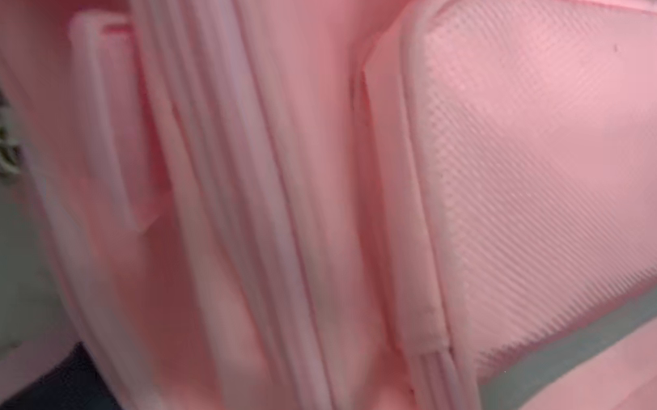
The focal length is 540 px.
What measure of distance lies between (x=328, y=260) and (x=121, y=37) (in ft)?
0.155

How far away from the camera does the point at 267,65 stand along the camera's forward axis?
100mm

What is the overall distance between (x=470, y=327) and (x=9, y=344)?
4.26 inches

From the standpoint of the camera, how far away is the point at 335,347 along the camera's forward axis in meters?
0.105

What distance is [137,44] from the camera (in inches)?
4.09

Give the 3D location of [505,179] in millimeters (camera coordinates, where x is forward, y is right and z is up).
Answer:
(118, 40, 6)

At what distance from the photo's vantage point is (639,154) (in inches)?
5.54

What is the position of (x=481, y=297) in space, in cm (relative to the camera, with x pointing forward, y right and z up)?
(11.4, 3.4, -1.9)

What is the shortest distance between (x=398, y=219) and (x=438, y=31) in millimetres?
35

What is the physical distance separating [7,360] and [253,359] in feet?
0.230

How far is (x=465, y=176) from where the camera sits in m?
0.113

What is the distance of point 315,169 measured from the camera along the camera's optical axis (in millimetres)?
103

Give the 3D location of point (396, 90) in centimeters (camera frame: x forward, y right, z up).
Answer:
(10.9, 1.4, 2.0)

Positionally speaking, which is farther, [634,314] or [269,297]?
[634,314]

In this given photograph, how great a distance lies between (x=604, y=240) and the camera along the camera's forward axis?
13.2 centimetres

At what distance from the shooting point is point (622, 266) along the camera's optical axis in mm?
134

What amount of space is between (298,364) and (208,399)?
0.028 metres

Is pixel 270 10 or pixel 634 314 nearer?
pixel 270 10

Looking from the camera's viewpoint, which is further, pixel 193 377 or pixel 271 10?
pixel 193 377

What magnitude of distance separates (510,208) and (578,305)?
3.2 centimetres

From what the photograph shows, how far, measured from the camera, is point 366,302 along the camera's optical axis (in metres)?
0.110
